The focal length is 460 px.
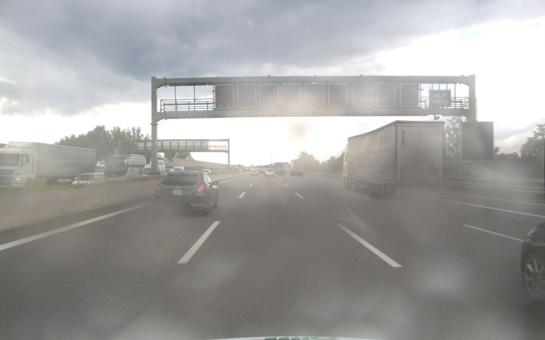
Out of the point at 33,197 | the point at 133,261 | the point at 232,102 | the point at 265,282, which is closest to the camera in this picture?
the point at 265,282

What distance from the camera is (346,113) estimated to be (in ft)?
119

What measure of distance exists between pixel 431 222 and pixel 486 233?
8.04 ft

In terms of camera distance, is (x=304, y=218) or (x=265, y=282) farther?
(x=304, y=218)

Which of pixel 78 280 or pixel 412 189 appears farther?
pixel 412 189

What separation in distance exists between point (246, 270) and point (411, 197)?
2130cm

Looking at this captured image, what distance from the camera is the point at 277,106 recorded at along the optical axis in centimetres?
3599

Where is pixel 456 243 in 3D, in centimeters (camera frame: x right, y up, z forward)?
(380, -155, 974)

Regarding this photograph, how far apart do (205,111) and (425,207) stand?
21.3 m

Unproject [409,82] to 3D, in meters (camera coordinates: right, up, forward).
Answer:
(10.64, 6.51, 36.88)

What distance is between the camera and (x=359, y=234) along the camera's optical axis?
37.1 ft

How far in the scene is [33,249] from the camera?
8732 mm

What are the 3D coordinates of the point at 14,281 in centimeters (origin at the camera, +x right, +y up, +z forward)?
(-357, -148, 622)

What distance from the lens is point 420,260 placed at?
26.1 feet

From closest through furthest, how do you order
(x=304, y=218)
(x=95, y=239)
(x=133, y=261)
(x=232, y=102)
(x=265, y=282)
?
(x=265, y=282), (x=133, y=261), (x=95, y=239), (x=304, y=218), (x=232, y=102)

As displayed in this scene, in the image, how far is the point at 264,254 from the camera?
8.44 meters

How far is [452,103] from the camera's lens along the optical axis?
35.2 m

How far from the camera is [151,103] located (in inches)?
1413

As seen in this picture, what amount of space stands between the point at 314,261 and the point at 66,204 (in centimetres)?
991

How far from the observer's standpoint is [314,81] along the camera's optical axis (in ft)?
119

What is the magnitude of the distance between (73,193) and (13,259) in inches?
301

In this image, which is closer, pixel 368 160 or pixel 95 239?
pixel 95 239

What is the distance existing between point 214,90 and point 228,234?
26267 mm
